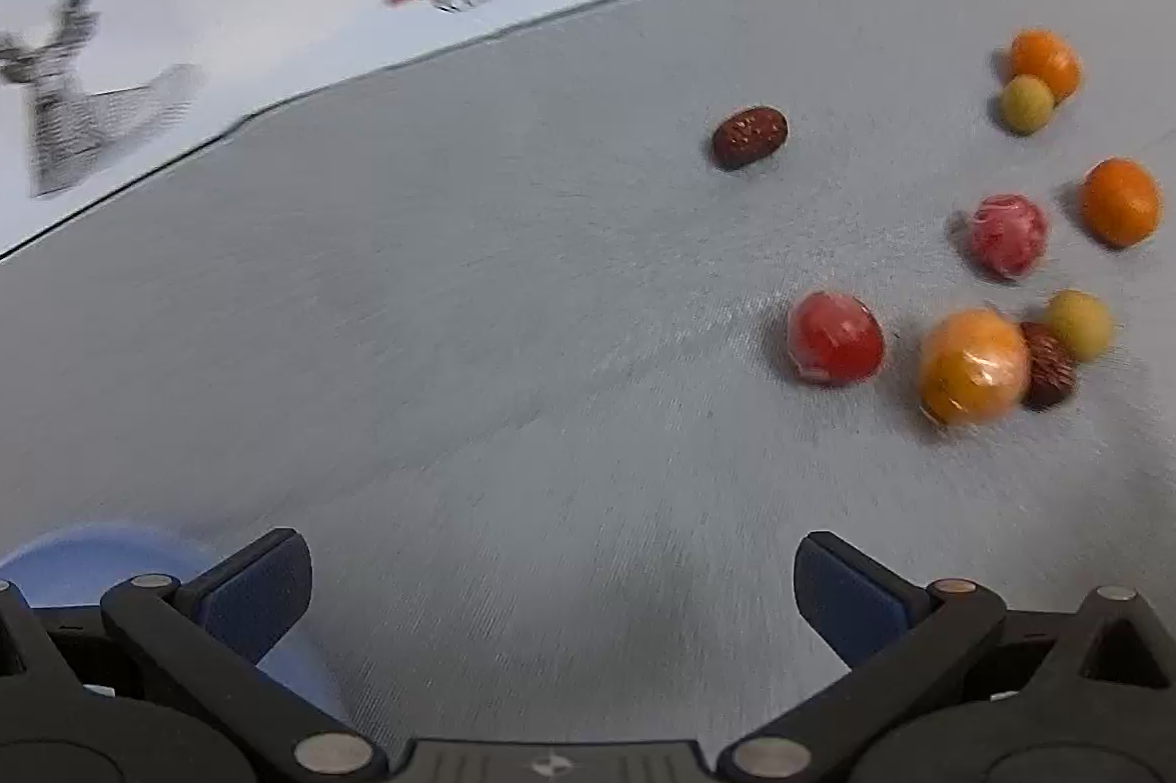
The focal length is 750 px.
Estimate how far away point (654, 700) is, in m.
0.193
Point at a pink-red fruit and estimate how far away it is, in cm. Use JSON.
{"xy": [1007, 234], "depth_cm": 24.0}
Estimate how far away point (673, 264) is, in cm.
27.1
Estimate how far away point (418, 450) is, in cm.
24.4
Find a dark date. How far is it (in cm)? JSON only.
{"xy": [751, 138], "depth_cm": 28.5}
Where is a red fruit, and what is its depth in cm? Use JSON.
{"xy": [834, 339], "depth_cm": 22.5}
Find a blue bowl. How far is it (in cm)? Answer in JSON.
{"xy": [80, 558], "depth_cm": 21.2}
